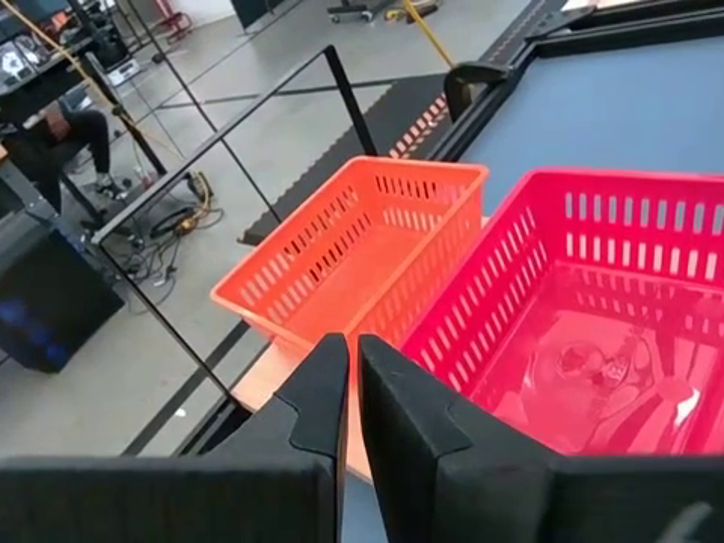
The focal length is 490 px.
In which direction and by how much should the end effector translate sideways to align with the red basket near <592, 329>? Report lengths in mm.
right 136 millimetres
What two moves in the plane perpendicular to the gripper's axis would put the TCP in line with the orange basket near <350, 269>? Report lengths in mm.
right 21 millimetres, then down 59 millimetres
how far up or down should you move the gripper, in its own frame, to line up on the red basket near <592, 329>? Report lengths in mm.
down 55 millimetres
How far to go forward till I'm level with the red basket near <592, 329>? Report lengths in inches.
5.0 inches
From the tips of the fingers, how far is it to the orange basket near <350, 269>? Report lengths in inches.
9.4 inches
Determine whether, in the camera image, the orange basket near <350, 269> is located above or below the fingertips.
above
